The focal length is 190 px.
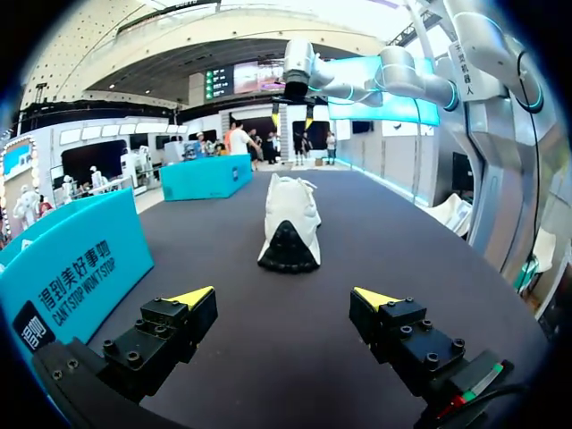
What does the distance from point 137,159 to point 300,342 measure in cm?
673.8

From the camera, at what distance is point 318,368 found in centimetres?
12.6

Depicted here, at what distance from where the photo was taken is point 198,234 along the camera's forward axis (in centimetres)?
38.6

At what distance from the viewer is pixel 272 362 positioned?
135 millimetres

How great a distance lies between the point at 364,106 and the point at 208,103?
6.35 metres

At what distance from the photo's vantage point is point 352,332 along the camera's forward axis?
0.526ft

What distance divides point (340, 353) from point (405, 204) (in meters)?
0.55

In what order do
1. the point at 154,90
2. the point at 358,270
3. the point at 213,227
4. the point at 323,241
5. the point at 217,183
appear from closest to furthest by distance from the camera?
the point at 358,270 < the point at 323,241 < the point at 213,227 < the point at 217,183 < the point at 154,90

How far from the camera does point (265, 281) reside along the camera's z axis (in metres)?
0.25

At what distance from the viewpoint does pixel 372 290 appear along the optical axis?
0.22 meters

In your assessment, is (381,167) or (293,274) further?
(381,167)

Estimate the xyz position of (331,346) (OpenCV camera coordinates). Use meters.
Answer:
(0.045, 0.122, 0.148)

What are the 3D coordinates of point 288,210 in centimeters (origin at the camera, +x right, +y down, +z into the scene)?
(0.5, -1.1, 23.7)

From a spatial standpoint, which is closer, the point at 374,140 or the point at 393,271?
the point at 393,271

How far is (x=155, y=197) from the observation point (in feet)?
13.91

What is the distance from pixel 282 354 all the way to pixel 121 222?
0.894ft

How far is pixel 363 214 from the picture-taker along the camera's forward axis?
1.521 ft

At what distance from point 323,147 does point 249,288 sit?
681.6 cm

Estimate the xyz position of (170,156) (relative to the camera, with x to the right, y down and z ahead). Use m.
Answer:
(-4.210, -2.294, 5.800)

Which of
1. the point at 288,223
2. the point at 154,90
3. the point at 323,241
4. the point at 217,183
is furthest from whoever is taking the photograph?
the point at 154,90

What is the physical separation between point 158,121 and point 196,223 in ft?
24.88

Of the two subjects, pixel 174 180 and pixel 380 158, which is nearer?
pixel 174 180

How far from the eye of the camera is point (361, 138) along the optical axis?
5.21m
